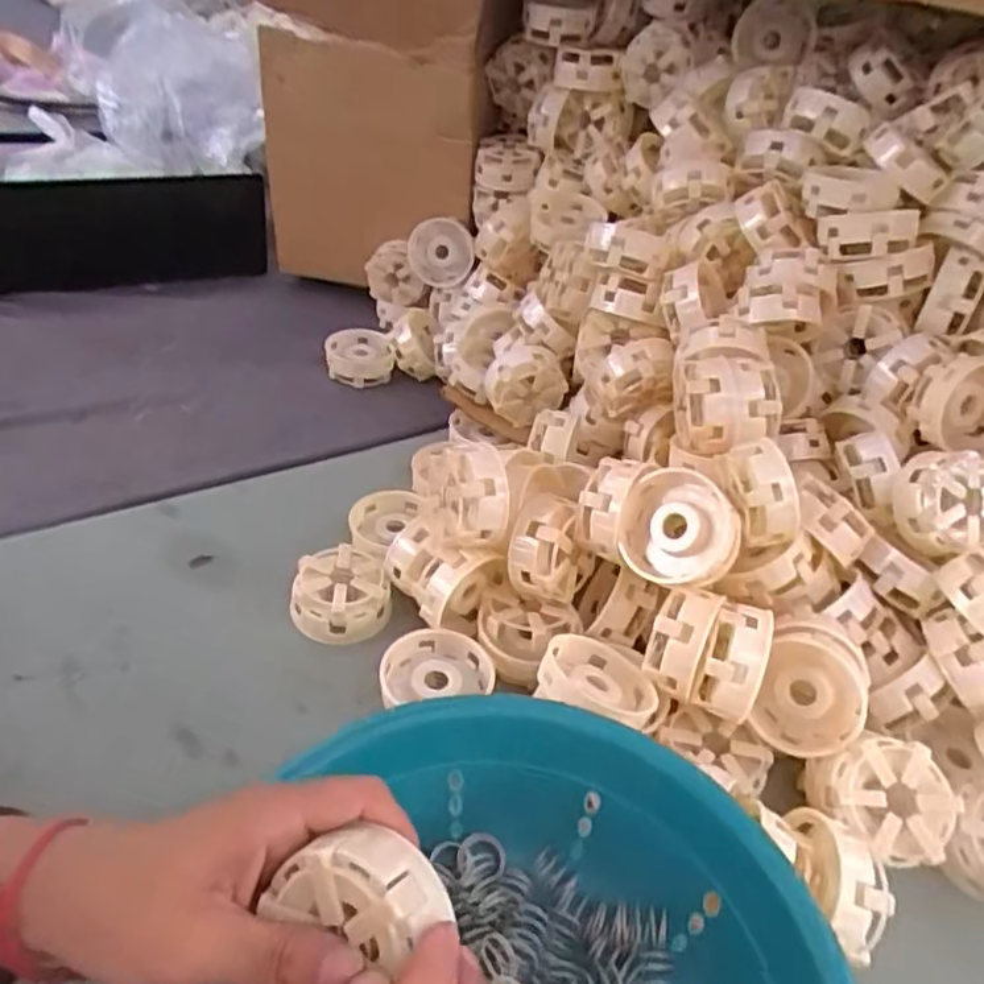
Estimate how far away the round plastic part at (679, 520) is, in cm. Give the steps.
Edges: (617, 527), (741, 527)
Real size ≈ 7.4 cm
Apparent size = 741 - 617 = 124 px
Focal length ≈ 800 px
Depth = focal length * real size / apparent size = 800 * 7.4 / 124 = 47.7 cm
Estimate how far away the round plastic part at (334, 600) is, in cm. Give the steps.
Edges: (340, 543), (340, 645)
Real size ≈ 6.8 cm
Apparent size = 645 - 543 = 102 px
Depth = focal length * real size / apparent size = 800 * 6.8 / 102 = 53.3 cm
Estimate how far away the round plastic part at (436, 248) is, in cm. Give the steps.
Edges: (441, 217), (442, 289)
Real size ≈ 7.4 cm
Apparent size = sqrt((442 - 441)^2 + (289 - 217)^2) = 72 px
Depth = focal length * real size / apparent size = 800 * 7.4 / 72 = 82.2 cm
